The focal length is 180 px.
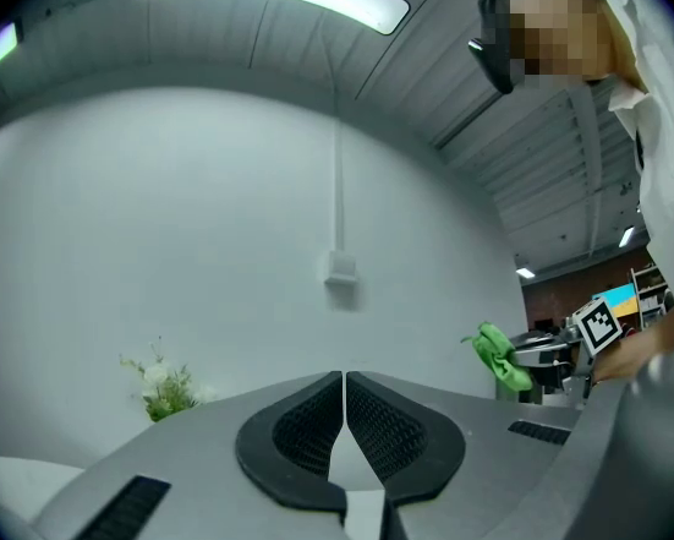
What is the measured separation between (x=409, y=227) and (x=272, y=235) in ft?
1.891

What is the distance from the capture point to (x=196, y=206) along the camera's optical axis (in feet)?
1.434

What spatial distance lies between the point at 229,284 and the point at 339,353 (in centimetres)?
34.0

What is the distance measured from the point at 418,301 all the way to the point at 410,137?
1246 millimetres

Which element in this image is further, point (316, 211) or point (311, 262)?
point (316, 211)

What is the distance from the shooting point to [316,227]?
1.887 feet

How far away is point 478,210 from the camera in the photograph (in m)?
1.338

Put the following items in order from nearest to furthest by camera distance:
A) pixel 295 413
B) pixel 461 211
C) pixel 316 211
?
pixel 295 413 < pixel 316 211 < pixel 461 211

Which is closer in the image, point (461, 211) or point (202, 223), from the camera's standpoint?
point (202, 223)

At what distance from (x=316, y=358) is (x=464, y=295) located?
0.802m

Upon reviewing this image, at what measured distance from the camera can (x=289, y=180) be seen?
59.1 cm

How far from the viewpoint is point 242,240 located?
18.40 inches

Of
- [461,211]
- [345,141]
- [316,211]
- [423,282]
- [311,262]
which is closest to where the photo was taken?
[311,262]

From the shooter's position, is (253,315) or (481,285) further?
(481,285)

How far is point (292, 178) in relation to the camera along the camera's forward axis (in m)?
0.601

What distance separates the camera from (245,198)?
505 millimetres

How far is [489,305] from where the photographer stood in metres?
0.939

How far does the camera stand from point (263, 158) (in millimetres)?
577

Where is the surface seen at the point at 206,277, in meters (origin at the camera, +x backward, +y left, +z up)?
(-0.400, 0.320, -0.015)

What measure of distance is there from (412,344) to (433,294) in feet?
0.808

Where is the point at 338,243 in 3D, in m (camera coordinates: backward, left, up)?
(-0.588, -0.004, 0.086)

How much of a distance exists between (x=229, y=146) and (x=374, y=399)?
0.786 meters

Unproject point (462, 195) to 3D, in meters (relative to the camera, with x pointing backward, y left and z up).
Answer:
(-1.250, -0.988, 0.602)
